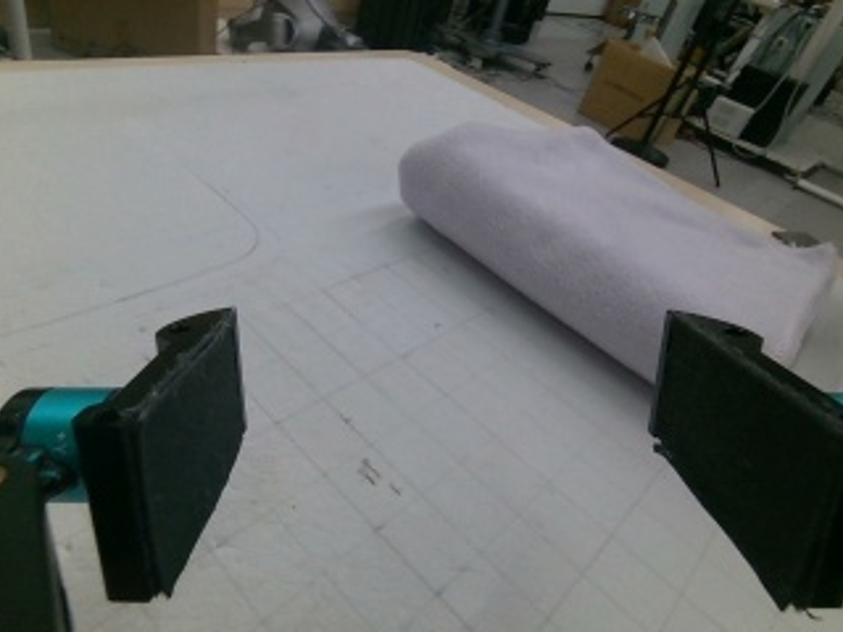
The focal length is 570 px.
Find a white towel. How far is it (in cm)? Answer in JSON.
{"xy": [572, 222], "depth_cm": 24.9}
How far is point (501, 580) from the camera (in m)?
0.161
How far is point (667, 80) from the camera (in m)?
2.566
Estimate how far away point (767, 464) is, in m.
0.072
